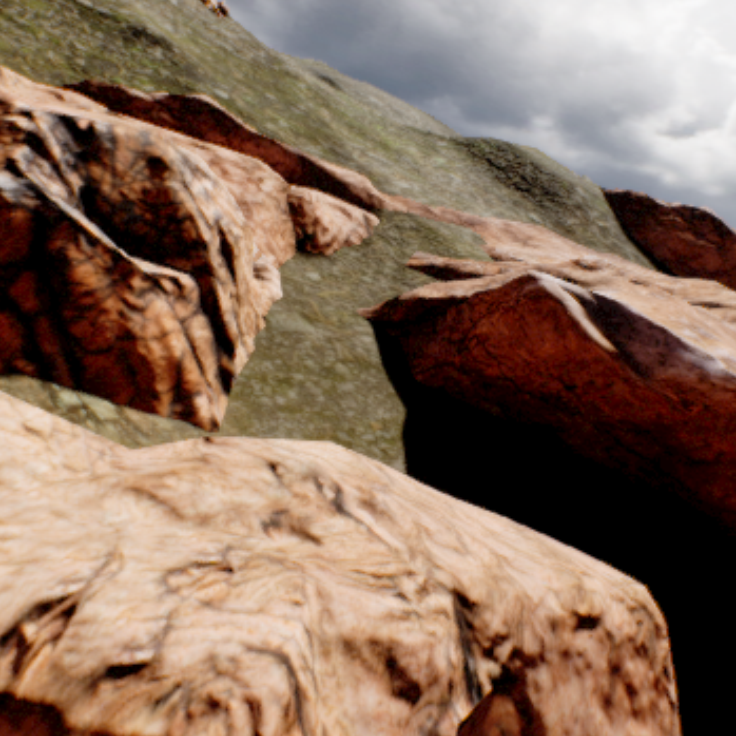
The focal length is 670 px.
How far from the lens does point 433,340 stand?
2563cm

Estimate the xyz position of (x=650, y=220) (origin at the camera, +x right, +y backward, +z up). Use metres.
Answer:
(28.02, -63.89, 14.77)

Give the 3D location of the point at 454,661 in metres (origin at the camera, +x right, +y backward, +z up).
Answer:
(1.46, -11.79, -4.70)

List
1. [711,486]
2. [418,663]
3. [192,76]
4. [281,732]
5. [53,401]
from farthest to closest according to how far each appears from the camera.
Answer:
[192,76], [711,486], [53,401], [418,663], [281,732]

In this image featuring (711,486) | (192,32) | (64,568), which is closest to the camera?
(64,568)

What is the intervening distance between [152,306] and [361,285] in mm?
14077

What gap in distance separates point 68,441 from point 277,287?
47.0ft

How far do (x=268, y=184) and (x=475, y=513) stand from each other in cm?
1892

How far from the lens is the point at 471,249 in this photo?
125 feet

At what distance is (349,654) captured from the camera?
10462 millimetres

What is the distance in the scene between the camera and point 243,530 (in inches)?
480

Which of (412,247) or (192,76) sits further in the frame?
(192,76)

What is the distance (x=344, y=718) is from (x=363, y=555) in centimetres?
303

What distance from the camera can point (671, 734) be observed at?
15553 millimetres

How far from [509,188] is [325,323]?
38788 millimetres

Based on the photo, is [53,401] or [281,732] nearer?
[281,732]

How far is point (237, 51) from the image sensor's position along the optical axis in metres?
57.3

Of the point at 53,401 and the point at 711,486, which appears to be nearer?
the point at 53,401

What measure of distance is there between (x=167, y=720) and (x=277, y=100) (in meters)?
49.1

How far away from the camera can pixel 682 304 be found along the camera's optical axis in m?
24.5

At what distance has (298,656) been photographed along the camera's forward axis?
378 inches

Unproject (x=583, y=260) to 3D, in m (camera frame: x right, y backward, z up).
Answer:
(11.77, -35.72, 5.99)

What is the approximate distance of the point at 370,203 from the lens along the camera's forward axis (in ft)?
125
